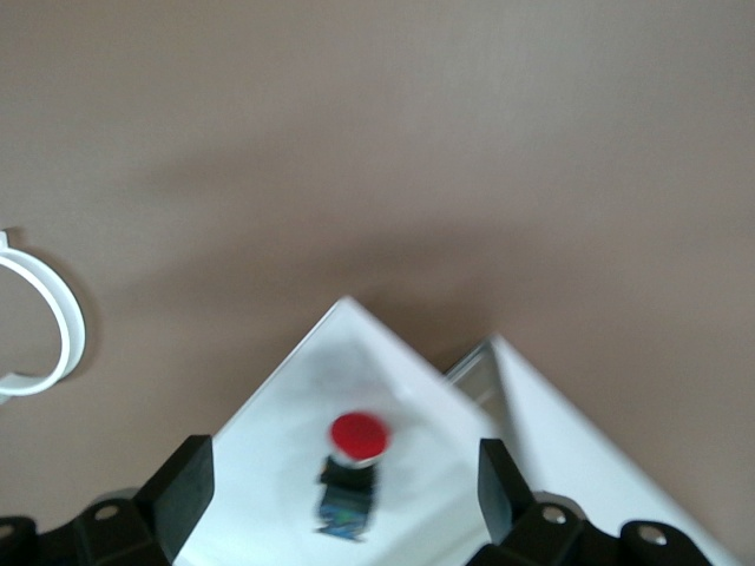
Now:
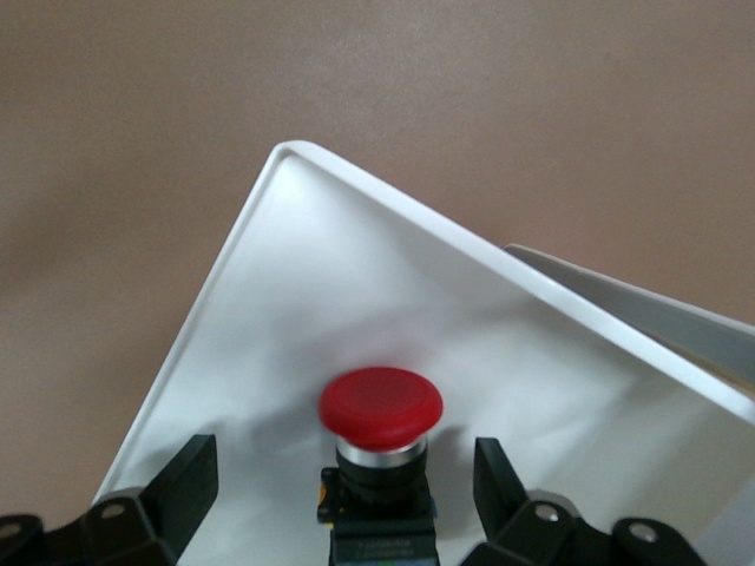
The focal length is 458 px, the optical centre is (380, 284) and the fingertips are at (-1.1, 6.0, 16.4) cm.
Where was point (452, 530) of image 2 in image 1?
[388, 507]
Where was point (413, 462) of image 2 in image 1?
[368, 468]
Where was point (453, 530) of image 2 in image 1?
[388, 507]
